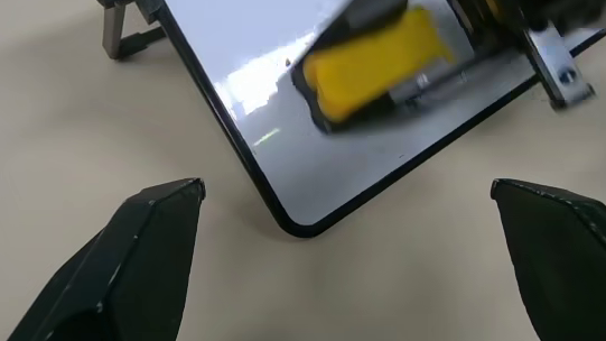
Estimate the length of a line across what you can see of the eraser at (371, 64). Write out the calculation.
Real size ≈ 5.4 cm
Edges: (315, 93), (437, 31)
Size in the image = √((437 - 315)² + (93 - 31)²) = 137 px
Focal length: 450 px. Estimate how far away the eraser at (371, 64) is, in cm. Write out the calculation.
Distance from the camera = focal length × real size / size in the image = 450 × 5.4 / 137 = 17.7 cm
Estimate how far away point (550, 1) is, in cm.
14.7
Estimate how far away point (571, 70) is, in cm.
15.7
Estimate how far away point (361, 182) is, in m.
0.19
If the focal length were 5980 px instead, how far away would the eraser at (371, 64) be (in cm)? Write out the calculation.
Distance from the camera = focal length × real size / size in the image = 5980 × 5.4 / 137 = 235.7 cm
